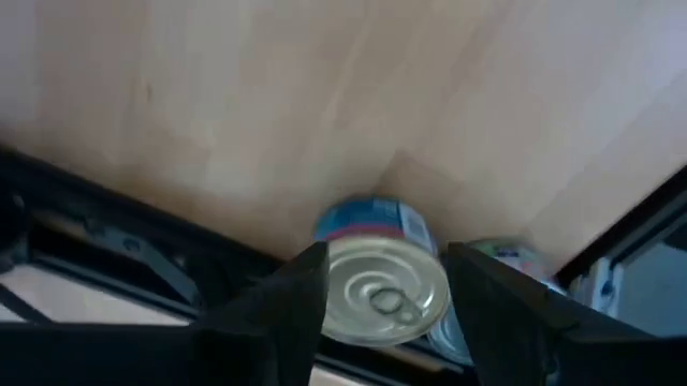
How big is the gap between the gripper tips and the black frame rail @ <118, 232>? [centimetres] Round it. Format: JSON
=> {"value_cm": 19}
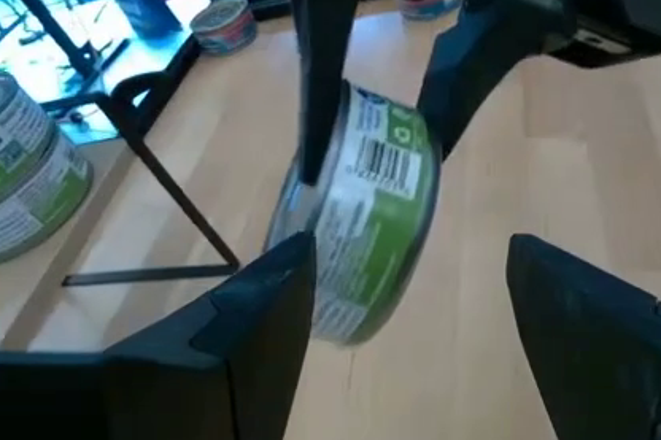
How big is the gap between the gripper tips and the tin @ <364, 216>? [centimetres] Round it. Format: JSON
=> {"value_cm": 4}
